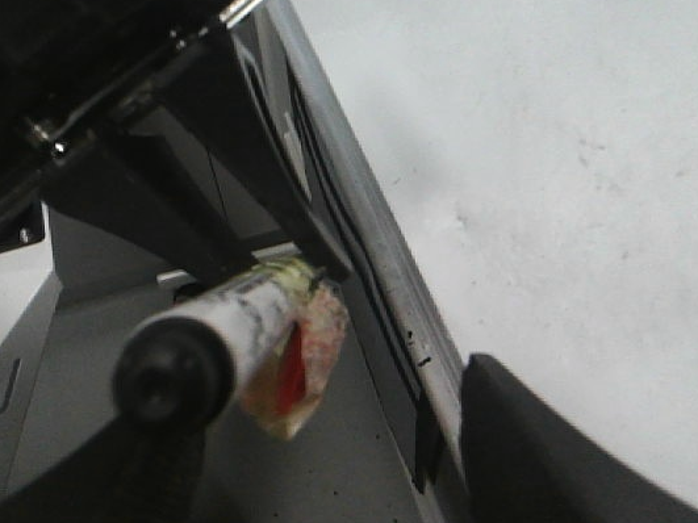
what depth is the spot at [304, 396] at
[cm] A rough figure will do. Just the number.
12

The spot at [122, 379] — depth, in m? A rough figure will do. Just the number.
0.08

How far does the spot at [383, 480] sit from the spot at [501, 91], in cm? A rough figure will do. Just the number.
77

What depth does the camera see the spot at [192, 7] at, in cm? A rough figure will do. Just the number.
15

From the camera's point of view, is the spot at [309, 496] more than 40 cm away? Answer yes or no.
yes

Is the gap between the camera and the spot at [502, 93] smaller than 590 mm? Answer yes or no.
yes

